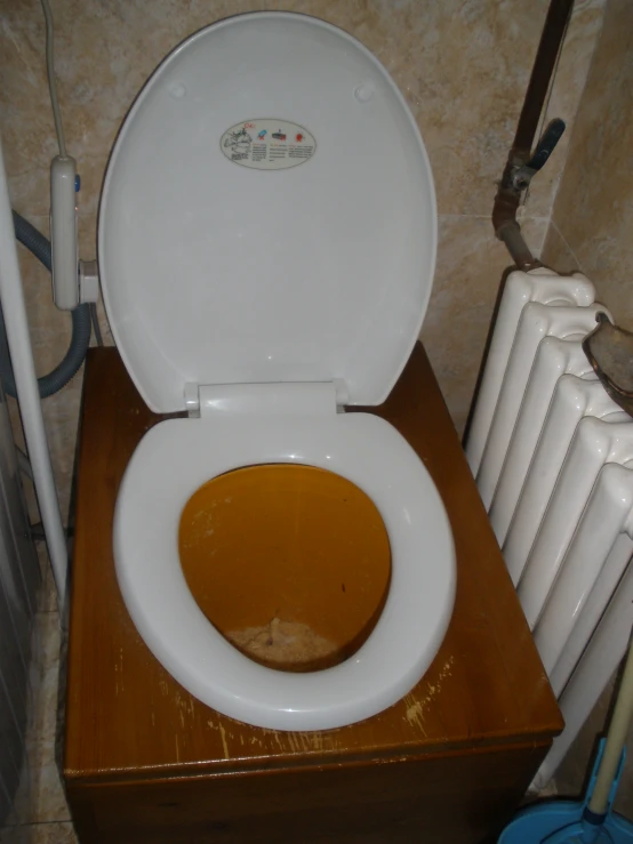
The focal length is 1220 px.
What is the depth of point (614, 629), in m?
1.223
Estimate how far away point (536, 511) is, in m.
1.327
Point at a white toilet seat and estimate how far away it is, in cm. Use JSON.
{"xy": [192, 631], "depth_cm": 121.4}
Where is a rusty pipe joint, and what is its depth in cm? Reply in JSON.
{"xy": [510, 218], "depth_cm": 142.4}
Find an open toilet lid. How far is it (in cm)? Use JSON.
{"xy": [266, 215], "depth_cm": 131.1}
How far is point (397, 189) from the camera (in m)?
1.301
